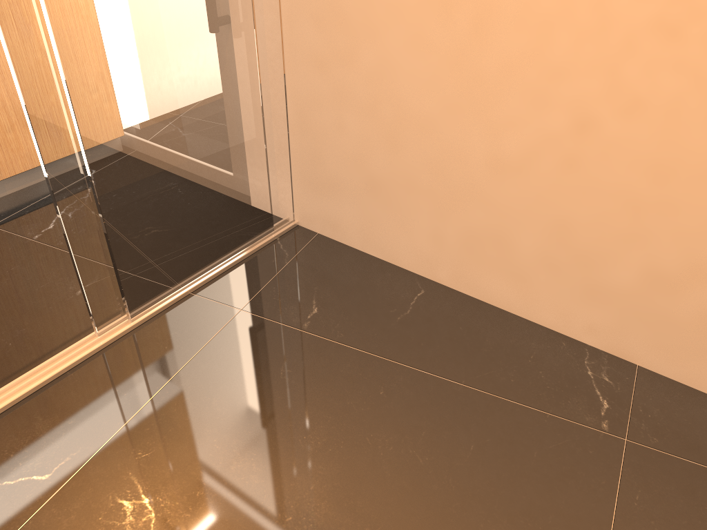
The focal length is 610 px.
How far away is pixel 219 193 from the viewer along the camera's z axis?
7.48ft

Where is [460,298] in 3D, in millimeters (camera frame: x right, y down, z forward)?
(403, 126, 2298)

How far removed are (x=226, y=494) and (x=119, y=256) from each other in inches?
34.0

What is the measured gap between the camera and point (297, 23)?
221cm

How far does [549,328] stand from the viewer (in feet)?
7.07

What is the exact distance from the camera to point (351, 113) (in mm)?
2248

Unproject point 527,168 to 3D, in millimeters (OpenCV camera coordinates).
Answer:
(546, -302, 1919)

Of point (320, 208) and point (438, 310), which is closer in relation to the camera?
point (438, 310)

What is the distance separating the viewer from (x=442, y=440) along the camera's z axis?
1758 millimetres

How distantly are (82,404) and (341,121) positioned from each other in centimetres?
131

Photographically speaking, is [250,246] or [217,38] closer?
[217,38]

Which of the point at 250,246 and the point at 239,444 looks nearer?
the point at 239,444

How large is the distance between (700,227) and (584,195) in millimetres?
322

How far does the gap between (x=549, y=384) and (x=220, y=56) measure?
1524mm

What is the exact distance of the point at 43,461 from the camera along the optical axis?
1.70 metres

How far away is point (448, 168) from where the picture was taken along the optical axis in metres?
2.10

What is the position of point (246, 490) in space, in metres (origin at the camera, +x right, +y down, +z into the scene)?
(-0.28, 0.60, 1.62)

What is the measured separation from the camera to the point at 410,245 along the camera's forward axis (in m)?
2.38

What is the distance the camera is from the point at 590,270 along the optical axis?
76.8 inches

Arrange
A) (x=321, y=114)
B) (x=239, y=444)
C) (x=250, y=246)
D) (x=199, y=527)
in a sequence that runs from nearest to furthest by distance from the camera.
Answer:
(x=199, y=527) → (x=239, y=444) → (x=321, y=114) → (x=250, y=246)

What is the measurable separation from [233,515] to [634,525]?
3.33 feet

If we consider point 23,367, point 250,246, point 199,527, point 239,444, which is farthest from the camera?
point 250,246

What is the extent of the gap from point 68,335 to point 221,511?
0.94m
